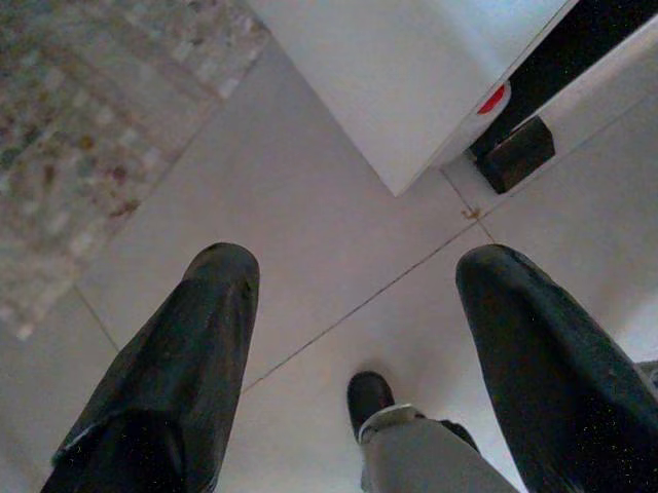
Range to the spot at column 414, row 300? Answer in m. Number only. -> 0.635
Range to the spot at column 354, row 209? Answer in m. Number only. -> 0.645
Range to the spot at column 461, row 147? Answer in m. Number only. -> 0.515
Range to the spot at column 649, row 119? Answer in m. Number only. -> 0.661
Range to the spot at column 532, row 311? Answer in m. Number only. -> 0.072
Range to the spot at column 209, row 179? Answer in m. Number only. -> 0.657
